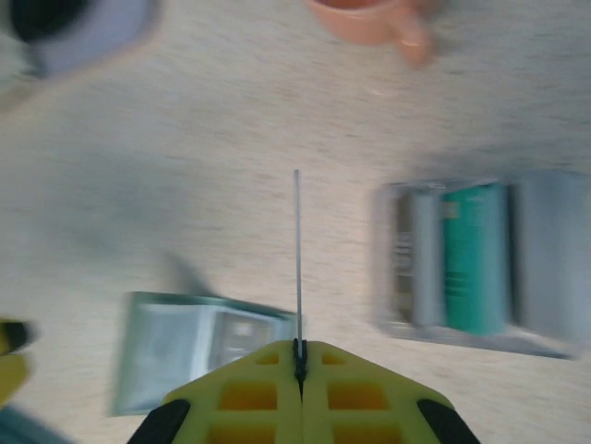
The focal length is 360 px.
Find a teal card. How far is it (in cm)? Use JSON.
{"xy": [472, 258], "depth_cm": 20.8}
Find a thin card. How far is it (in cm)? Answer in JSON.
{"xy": [296, 240], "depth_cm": 31.1}
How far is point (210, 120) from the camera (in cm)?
35.6
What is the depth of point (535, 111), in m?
0.26
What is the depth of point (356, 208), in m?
0.30
